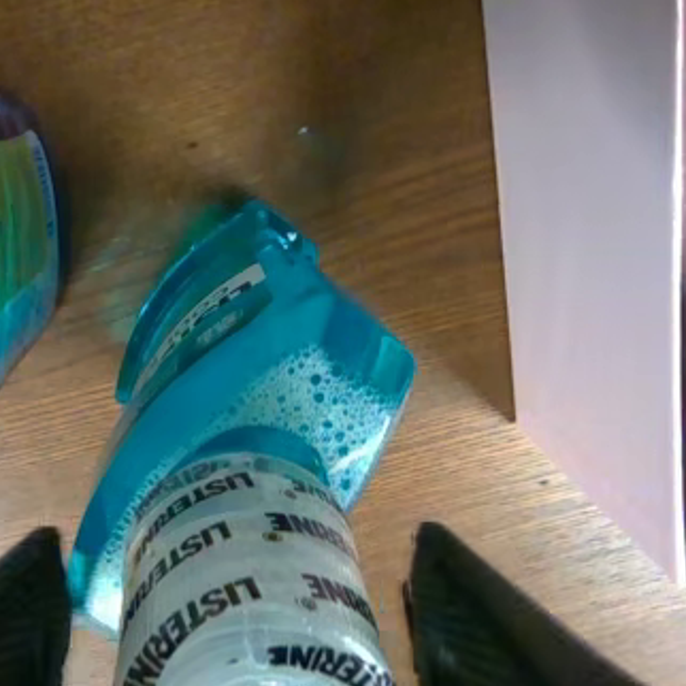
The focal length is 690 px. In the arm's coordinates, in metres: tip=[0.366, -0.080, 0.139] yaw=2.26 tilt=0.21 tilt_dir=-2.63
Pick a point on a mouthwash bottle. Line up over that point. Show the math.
Mouthwash bottle: pixel (269, 371)
Spot straight below the gripper: (226, 307)
Gap right in the image ≈ 0.005 m
Gap up in the image ≈ 0.020 m, ignoring height (the point only appears below the landing spot because of the viewpoint)
Image right, in the arm's axes = (cos(yaw), sin(yaw)) = (cos(2.26), sin(2.26)) = (-0.636, 0.772)
Image up, in the arm's axes = (-sin(yaw), cos(yaw)) = (-0.772, -0.636)
Move = gap right × image right + gap up × image up = 0.005 × (-0.636, 0.772) + 0.020 × (-0.772, -0.636) = (-0.019, -0.009) m
Target = tip + move = (0.366, -0.080) + (-0.019, -0.009) = (0.347, -0.089) m
Length of the move = √((-0.019)² + (-0.009)²) = 0.021 m
Lined up before the move (within 0.02 m)? 0.021 ≥ 0.02, so no
